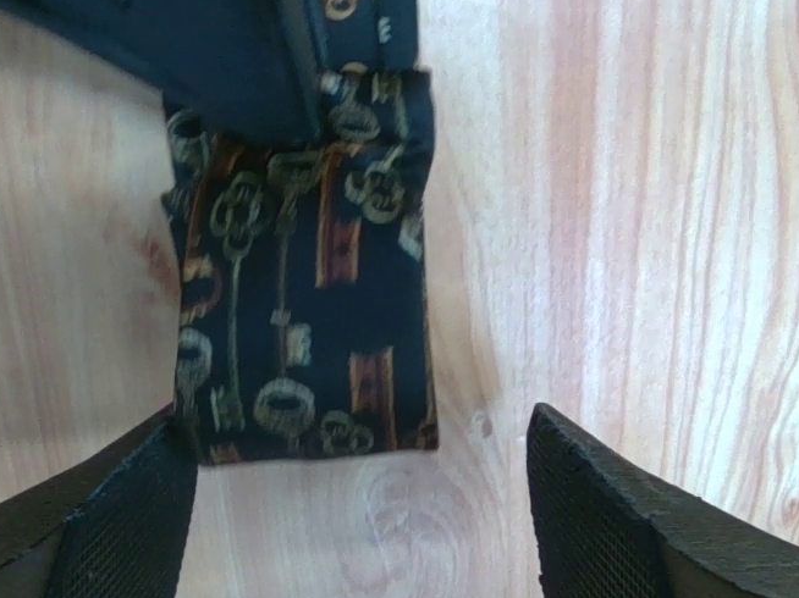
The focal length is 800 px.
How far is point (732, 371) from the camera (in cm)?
16.9
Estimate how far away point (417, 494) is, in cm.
16.9
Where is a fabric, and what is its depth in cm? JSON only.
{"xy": [297, 216], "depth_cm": 12.5}
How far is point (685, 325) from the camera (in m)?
0.165
